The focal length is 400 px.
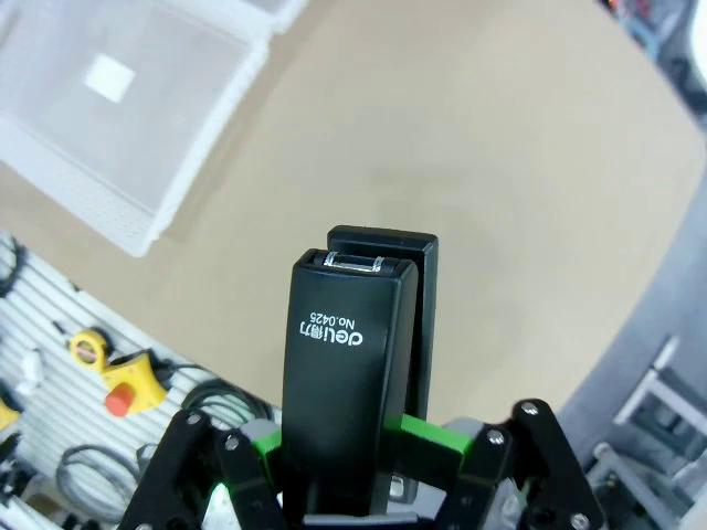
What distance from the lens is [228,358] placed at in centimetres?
40.7

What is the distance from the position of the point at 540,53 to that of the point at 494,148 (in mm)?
121

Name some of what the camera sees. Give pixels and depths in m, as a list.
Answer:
- counter (464, 144): 0.363 m
- stapler (354, 374): 0.088 m

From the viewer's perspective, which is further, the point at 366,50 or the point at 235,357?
the point at 235,357

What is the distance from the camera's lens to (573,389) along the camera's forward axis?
458mm

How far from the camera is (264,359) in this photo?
411 mm

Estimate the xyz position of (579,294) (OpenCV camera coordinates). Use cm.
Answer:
(26.5, 2.5, 42.0)

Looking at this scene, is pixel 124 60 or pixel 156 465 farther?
pixel 124 60

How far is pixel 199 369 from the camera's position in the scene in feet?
1.78

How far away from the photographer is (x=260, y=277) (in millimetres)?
385

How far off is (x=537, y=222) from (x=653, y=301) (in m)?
1.69

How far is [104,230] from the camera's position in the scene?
11.27 inches

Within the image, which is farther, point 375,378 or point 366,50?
point 366,50

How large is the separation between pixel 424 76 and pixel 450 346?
279 millimetres

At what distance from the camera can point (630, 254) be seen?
0.41 m

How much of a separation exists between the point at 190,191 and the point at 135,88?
0.397ft

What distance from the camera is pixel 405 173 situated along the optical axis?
1.207 ft

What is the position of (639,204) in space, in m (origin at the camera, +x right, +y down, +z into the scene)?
(0.345, -0.082, 0.394)
